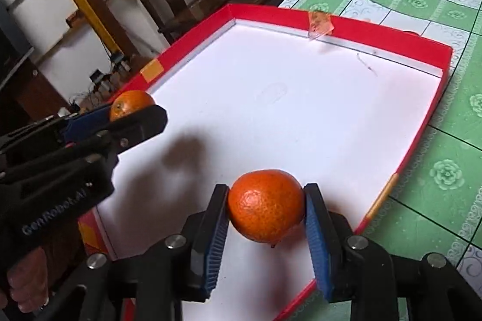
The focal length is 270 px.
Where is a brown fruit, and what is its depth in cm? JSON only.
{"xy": [266, 200], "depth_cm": 10.3}
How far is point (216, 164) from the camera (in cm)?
17.8
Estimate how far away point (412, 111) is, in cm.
15.5
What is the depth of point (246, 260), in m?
0.129
